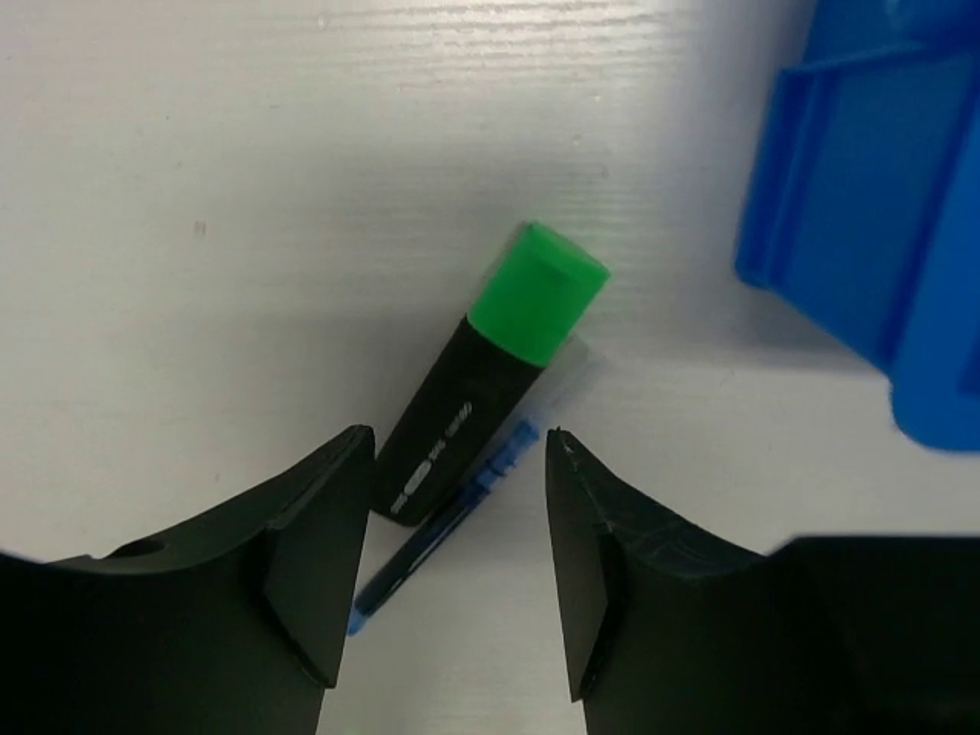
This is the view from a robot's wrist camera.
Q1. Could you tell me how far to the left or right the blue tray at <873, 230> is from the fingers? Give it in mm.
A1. right 77 millimeters

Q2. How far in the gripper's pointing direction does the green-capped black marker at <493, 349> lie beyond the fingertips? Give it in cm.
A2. about 2.9 centimeters

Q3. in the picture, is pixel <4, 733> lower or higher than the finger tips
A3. lower

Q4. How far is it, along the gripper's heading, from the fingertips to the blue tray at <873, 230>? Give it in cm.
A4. about 0.8 centimeters

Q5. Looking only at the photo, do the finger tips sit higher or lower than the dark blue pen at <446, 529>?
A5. higher

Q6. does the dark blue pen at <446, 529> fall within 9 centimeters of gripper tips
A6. yes

